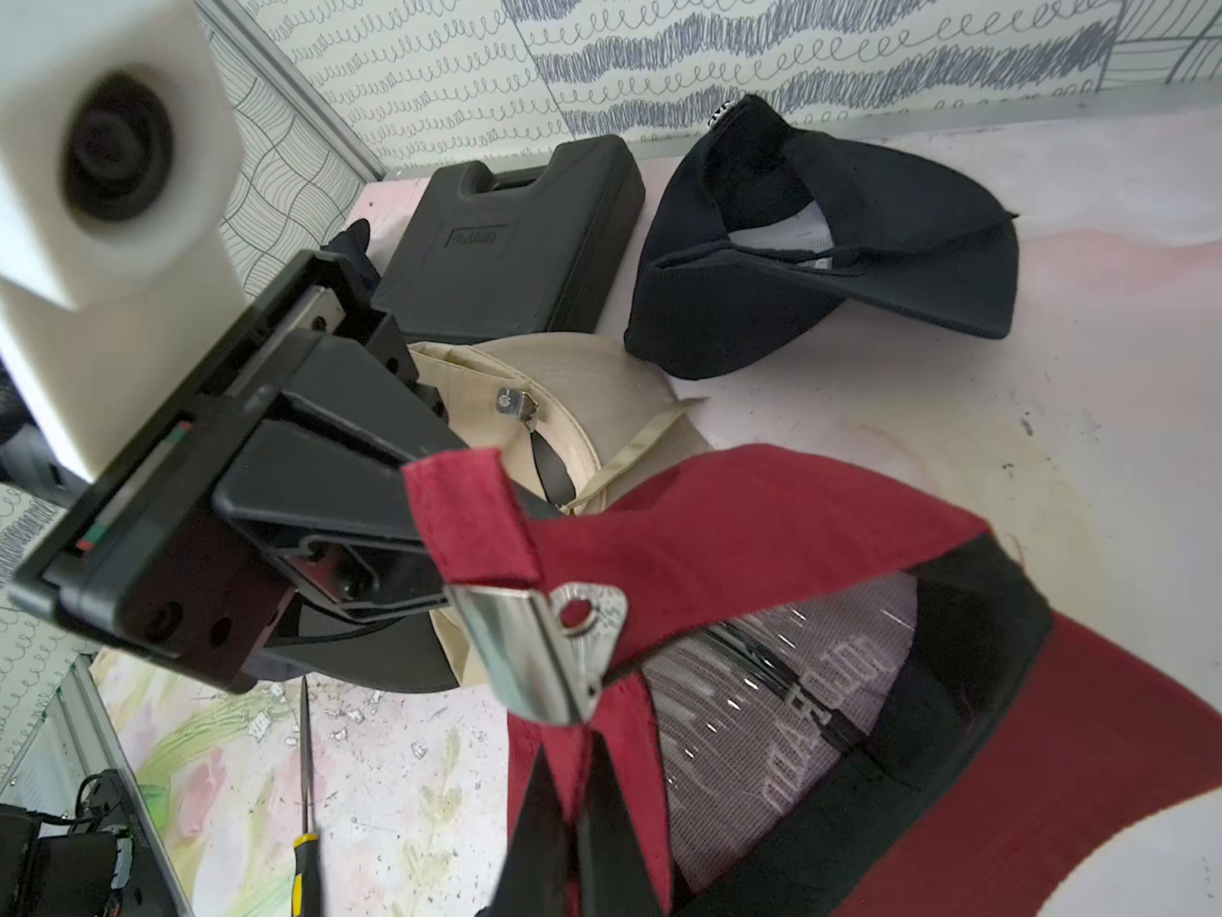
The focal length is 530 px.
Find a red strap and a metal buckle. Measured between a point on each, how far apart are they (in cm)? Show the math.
Red strap: at (469, 523), depth ≈ 7.2 cm
Metal buckle: at (534, 647), depth ≈ 7.4 cm
Difference in the image plane ≈ 1.8 cm
Depth difference = 7.4 - 7.2 = 0.2 cm
Straight-line distance = sqrt(difference in the image plane^2 + depth difference^2) = sqrt(1.8^2 + 0.2^2) = 1.8 cm
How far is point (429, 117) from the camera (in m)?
0.649
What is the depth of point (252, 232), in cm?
71.7
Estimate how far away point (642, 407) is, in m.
0.361
